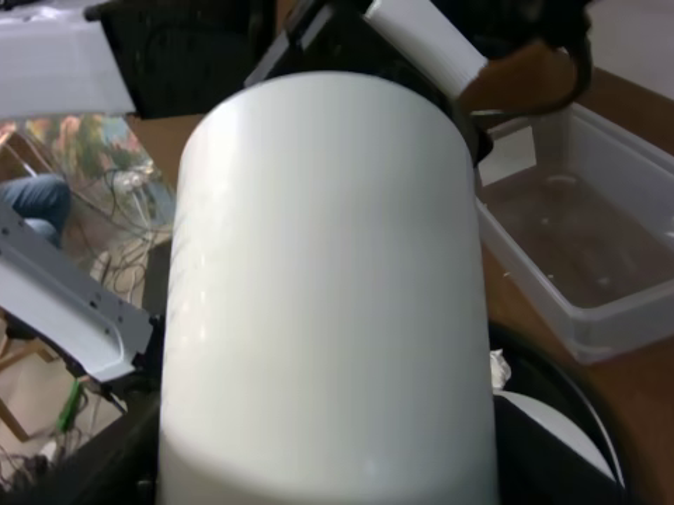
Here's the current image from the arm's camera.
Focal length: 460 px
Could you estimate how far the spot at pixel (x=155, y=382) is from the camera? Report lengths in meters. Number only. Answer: 0.429
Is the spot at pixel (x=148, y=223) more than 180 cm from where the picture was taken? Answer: Yep
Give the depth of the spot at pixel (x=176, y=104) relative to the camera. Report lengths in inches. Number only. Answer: 9.4
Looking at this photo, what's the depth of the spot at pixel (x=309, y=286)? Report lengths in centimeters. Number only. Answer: 7.0
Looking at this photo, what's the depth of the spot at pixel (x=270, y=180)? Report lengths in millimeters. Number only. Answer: 76
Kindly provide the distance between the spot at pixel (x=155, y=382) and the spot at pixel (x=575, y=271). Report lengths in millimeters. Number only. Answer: 474
